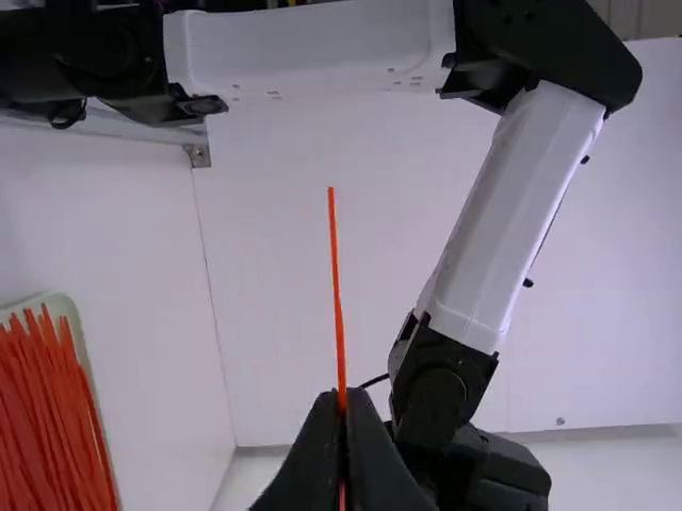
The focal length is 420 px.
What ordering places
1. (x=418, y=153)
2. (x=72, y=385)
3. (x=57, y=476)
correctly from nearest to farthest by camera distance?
(x=57, y=476) < (x=72, y=385) < (x=418, y=153)

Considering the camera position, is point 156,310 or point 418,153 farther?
point 418,153

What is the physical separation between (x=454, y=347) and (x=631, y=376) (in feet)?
2.75

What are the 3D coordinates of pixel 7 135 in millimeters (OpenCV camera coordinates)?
(-304, -113, 376)

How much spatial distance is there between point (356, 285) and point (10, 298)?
0.58 metres

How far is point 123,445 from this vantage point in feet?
1.69

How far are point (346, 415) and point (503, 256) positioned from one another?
22.6 centimetres

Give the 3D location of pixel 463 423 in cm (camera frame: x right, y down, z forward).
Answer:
(7.8, 10.5, 26.8)

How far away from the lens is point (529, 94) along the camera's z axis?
0.888ft

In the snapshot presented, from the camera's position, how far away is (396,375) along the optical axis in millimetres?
275

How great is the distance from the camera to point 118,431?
20.06 inches

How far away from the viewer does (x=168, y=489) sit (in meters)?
0.62

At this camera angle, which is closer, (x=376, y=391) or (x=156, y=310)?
(x=156, y=310)

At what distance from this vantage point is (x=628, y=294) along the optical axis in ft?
2.75

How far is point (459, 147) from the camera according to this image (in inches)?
30.83

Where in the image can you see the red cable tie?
(336, 284)

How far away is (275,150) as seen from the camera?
789mm

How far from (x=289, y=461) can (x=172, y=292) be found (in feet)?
2.20
